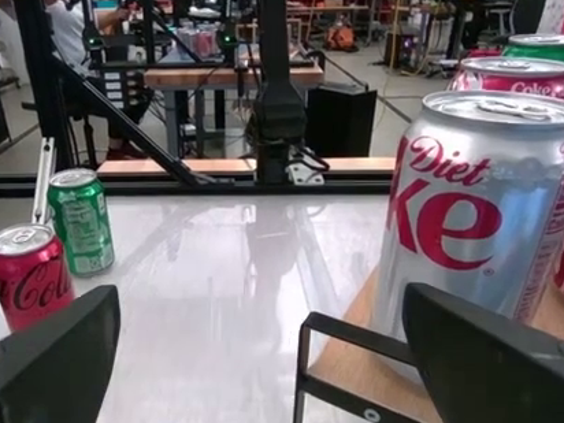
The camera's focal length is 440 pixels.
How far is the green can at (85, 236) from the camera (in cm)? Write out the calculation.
True size: about 13.3 cm
Endpoints: (69, 170), (95, 273)
Size in pixels = sqrt((95 - 69)^2 + (273 - 170)^2) = 106 px
Distance = focal length * true size / size in pixels = 440 * 13.3 / 106 = 55.2 cm
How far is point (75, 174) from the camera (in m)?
0.54
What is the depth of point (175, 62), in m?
2.49
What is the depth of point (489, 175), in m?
0.15
